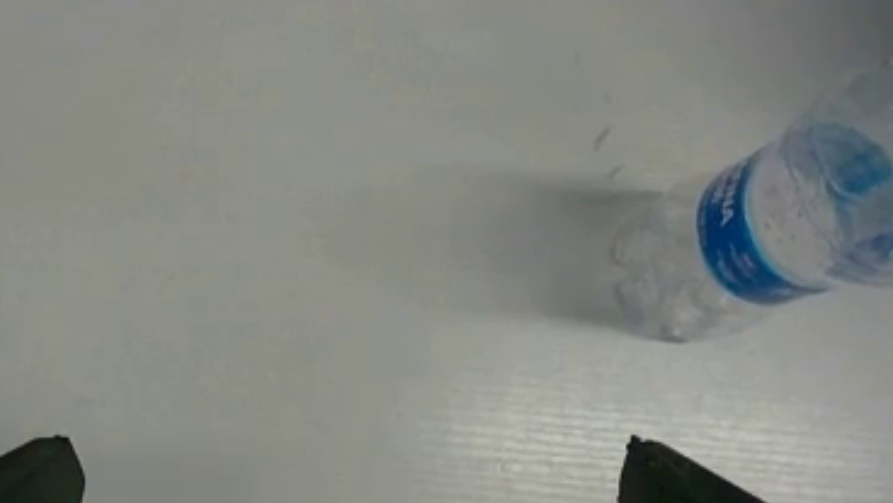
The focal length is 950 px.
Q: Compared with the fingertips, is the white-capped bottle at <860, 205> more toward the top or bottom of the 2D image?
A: Top.
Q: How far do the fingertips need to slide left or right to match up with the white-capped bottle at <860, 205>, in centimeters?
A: Right: 14.1cm.
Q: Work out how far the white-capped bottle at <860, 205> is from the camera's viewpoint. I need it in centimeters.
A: 26.4cm.
